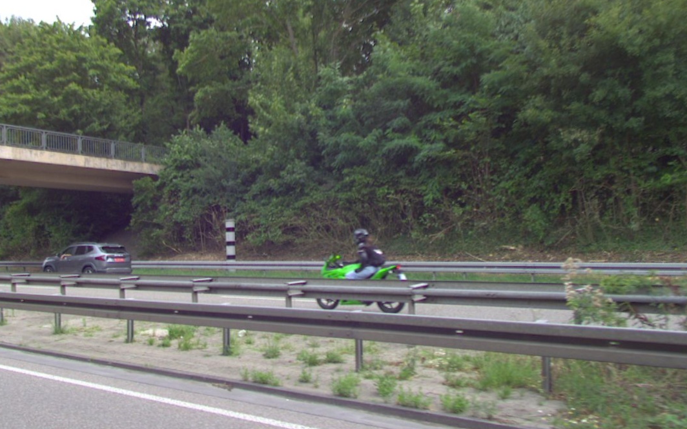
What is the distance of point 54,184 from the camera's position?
35322 millimetres

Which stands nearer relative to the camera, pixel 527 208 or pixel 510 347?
pixel 510 347

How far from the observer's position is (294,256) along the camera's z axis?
2875cm

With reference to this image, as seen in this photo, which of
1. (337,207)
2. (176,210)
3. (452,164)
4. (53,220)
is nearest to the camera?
(452,164)

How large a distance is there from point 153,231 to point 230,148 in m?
5.85

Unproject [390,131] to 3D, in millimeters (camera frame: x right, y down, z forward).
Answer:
(1738, -3200, 26456)

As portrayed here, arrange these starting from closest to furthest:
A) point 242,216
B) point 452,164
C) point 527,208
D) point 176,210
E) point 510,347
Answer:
point 510,347 → point 527,208 → point 452,164 → point 242,216 → point 176,210

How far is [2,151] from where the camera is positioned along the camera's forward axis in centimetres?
2726

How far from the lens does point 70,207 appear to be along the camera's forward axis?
4036cm

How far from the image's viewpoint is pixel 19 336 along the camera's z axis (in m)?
9.63

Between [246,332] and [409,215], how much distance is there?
56.9 feet

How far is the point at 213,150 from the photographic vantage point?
3156 cm

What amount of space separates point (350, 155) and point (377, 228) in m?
3.35

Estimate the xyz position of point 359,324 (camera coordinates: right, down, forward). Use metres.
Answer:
(0.16, 1.15, 7.02)

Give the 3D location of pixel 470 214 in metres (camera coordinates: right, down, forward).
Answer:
(4.67, 0.03, 25.64)

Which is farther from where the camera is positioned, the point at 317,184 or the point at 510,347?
the point at 317,184

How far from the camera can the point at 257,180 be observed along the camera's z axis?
30.6 m

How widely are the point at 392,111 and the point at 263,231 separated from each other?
301 inches

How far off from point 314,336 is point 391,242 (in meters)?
18.4

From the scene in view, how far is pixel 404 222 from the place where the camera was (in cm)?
2769

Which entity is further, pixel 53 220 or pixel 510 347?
pixel 53 220

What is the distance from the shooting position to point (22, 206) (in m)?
41.3

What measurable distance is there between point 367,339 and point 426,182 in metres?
17.7
